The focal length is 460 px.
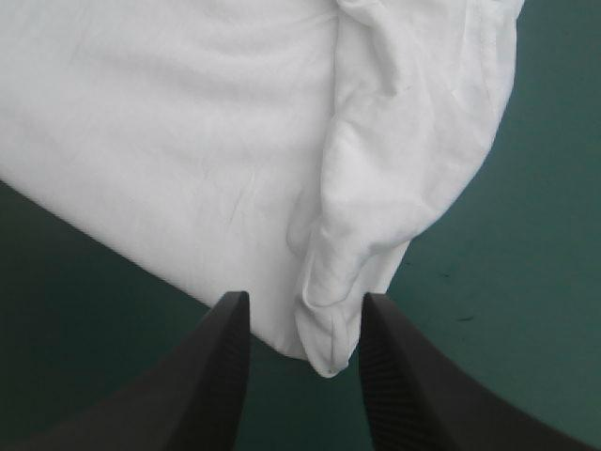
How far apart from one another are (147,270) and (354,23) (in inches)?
6.55

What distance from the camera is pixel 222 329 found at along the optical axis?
96 mm

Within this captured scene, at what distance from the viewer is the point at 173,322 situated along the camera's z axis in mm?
241

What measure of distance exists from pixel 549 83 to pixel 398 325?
198 mm

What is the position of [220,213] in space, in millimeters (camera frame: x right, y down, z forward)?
(-41, 5, 240)

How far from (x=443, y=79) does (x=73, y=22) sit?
0.197 meters

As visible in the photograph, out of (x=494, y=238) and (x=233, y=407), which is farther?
(x=494, y=238)

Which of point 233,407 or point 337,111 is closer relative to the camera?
point 233,407

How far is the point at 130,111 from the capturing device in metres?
0.246

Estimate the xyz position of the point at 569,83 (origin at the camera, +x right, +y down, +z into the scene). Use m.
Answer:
(0.138, -0.062, 0.240)

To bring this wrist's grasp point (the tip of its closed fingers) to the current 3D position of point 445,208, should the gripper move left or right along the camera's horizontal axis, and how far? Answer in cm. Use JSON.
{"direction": "right", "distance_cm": 6.9}

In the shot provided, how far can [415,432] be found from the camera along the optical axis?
0.237 feet

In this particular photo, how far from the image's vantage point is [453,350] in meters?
0.234

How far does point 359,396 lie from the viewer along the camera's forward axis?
0.235m

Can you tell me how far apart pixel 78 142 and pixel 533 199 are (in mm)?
237

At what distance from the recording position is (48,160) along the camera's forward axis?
24.6cm

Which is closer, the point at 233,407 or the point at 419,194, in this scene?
the point at 233,407

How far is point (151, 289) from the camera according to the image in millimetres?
242

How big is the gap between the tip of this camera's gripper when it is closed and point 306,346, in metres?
0.105

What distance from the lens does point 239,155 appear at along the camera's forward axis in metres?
0.241

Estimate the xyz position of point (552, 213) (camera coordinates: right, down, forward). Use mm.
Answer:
(128, 5, 236)

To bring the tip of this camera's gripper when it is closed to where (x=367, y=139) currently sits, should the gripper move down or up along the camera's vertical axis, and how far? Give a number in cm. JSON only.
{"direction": "up", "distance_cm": 6.5}

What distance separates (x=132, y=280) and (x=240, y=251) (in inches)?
2.32

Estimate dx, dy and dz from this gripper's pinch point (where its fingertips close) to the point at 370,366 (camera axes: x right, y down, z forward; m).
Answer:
(0.015, 0.005, -0.016)

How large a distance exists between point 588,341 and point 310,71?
0.194 meters
